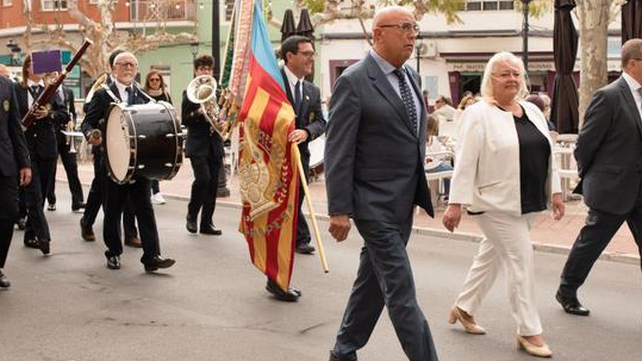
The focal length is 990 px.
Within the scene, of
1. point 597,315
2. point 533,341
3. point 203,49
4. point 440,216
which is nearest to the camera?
point 533,341

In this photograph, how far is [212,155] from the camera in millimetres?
11185

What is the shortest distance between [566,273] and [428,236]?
4.12m

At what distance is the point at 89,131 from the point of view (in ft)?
30.6

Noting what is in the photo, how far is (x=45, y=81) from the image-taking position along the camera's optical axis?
40.3 feet

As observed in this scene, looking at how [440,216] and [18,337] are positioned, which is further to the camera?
[440,216]

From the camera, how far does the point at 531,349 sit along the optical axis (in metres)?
5.97

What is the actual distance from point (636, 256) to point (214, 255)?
4.04 m

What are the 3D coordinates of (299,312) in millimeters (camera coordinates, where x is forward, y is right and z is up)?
(7161, -156, -959)

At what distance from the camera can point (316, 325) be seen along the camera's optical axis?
22.1ft

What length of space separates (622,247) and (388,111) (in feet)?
18.1

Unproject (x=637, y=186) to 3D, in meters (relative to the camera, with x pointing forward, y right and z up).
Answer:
(6.75, 2.17, -0.04)

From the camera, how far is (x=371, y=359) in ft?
19.4

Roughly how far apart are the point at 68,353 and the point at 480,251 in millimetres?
2684

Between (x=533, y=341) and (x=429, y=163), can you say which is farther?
(x=429, y=163)

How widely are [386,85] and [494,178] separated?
119cm

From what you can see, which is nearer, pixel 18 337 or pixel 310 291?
pixel 18 337

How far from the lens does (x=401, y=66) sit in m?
5.22

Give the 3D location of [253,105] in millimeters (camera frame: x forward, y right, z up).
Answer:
(7495, -517, 571)

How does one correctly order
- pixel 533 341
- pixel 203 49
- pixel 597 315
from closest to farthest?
pixel 533 341
pixel 597 315
pixel 203 49

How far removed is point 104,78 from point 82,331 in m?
3.37

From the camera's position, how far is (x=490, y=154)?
600 cm

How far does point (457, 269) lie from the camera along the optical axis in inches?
355
